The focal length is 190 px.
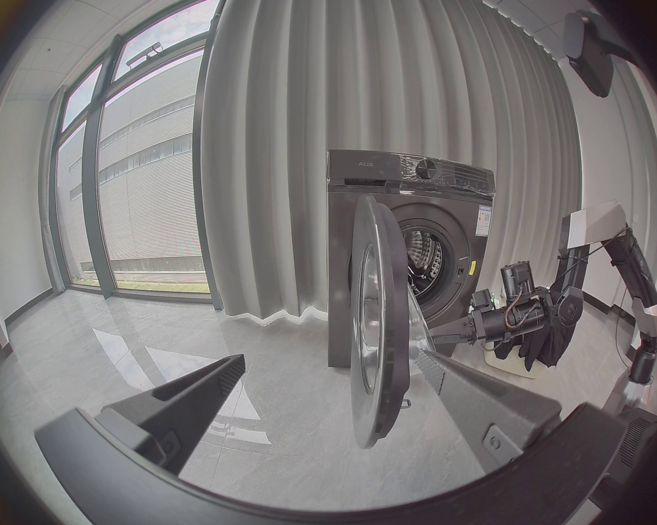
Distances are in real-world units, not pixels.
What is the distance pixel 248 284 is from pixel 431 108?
143.8 cm

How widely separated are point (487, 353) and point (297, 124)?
4.791 ft

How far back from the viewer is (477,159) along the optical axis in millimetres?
868

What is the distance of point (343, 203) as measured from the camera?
1.729ft

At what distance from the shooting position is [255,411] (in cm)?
53.6

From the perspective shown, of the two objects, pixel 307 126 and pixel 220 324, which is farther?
pixel 220 324

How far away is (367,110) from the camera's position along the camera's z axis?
77.2cm

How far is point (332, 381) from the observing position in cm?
68.3

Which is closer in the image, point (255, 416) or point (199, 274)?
point (255, 416)

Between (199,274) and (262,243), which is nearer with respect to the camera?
(262,243)

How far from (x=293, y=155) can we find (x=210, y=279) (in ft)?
2.953

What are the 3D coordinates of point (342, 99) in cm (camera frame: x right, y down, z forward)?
(7.3, -82.9, 74.8)

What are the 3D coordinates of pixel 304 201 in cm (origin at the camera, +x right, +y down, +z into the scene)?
(-12.0, -31.3, 91.9)

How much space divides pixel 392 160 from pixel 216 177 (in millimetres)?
853

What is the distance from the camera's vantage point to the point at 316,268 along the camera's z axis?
3.355 feet

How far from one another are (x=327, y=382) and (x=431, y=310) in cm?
50.6

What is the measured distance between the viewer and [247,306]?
42.62 inches

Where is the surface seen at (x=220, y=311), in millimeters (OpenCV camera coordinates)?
(-754, 344, 1155)

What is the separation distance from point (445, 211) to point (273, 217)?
0.780 m

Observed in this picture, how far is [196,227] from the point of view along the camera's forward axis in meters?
1.102

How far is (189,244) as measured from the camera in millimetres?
1156

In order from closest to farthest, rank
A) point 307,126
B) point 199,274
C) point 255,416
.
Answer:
point 255,416 → point 307,126 → point 199,274

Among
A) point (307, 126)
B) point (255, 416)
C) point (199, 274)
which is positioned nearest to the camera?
point (255, 416)
